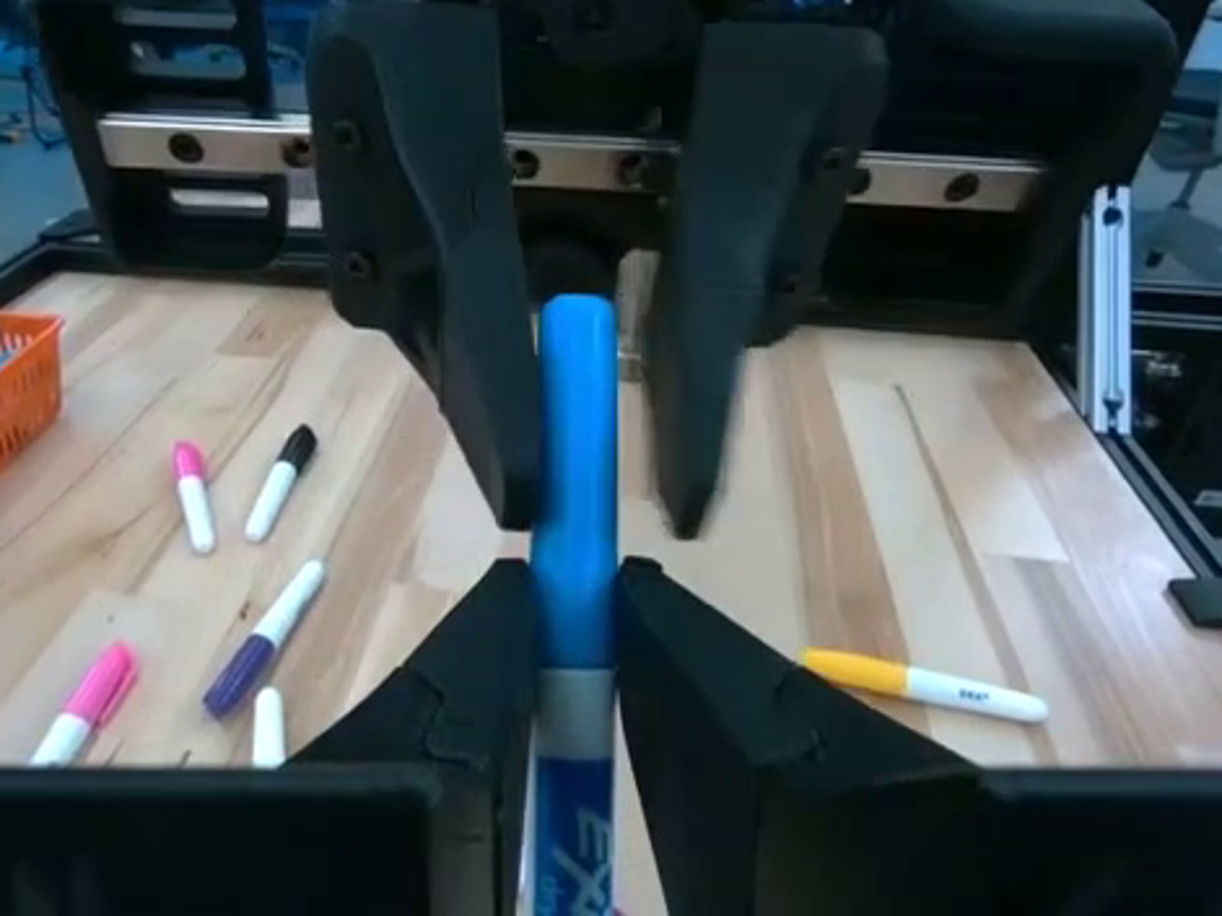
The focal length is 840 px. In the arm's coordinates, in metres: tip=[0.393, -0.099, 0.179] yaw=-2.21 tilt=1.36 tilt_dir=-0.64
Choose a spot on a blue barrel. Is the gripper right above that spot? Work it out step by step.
Blue barrel: pixel (574, 476)
Spot straight below the gripper: (578, 603)
Gap right in the picture ~ -0.001 m
Gap up in the picture ~ 0.004 m
Picture right, in the arm's axes = (cos(yaw), sin(yaw)) = (cos(-2.21), sin(-2.21)) = (-0.597, -0.803)
Picture up, in the arm's axes = (-sin(yaw), cos(yaw)) = (0.803, -0.597)
Move = gap right * picture right + gap up * picture up = -0.001 * (-0.597, -0.803) + 0.004 * (0.803, -0.597) = (0.004, -0.002) m
Target = tip + move = (0.393, -0.099) + (0.004, -0.002) = (0.397, -0.101) m
Length of the move = sqrt(0.004**2 + (-0.002)**2) = 0.004 m
Lined up (within 0.02 m)? 0.004 < 0.02, so yes
